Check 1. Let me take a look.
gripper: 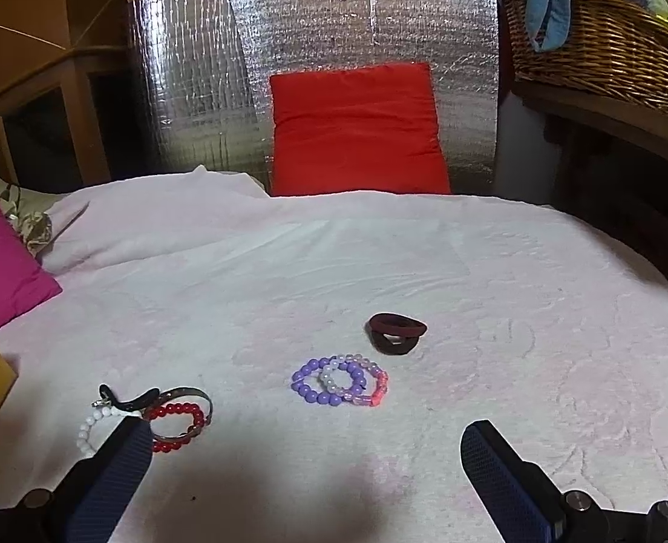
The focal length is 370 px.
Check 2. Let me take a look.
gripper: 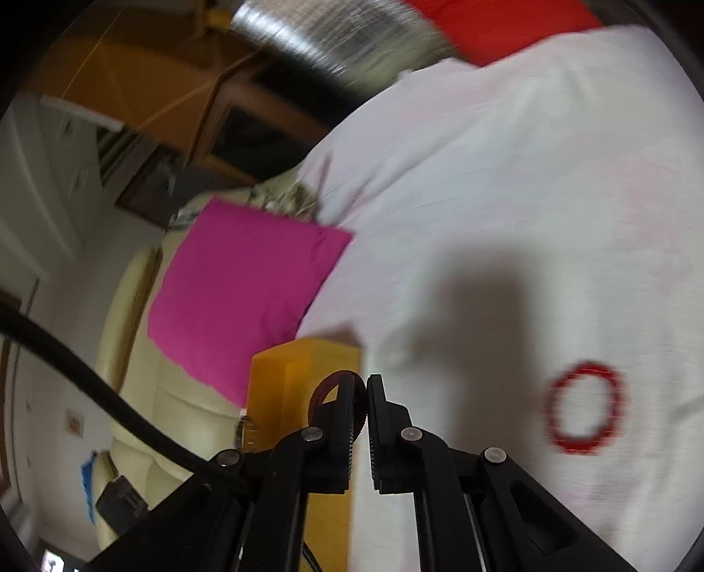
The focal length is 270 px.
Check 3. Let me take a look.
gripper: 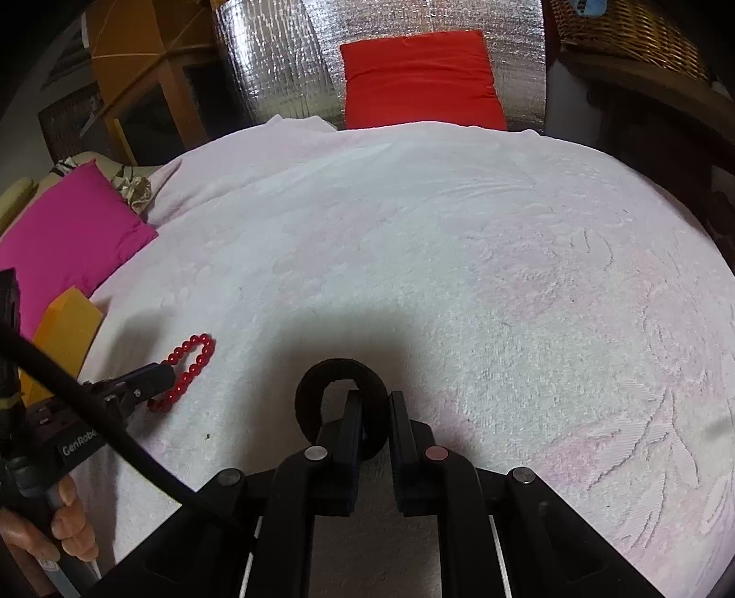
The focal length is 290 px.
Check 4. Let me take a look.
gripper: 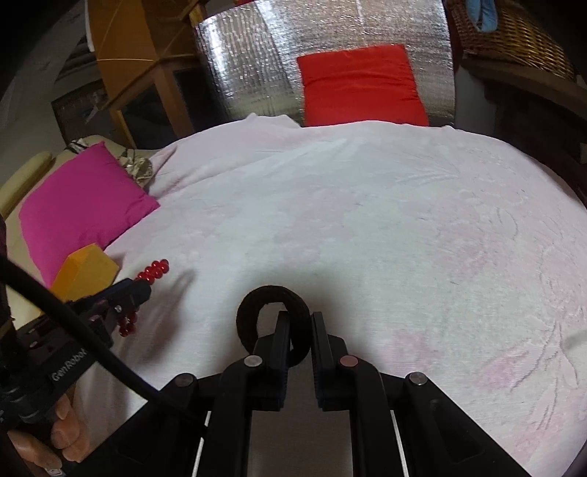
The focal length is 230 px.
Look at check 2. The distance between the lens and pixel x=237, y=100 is 21.7 inches.
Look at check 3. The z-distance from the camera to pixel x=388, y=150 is 15.6 inches.
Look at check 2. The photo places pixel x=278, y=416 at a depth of 15.8 inches.
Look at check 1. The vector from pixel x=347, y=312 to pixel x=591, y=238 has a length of 19.0 inches.
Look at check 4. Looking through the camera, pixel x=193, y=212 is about 13.8 inches away.
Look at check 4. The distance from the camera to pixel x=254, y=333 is 4.9 inches.
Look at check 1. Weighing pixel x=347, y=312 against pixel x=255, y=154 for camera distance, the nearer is pixel x=347, y=312.
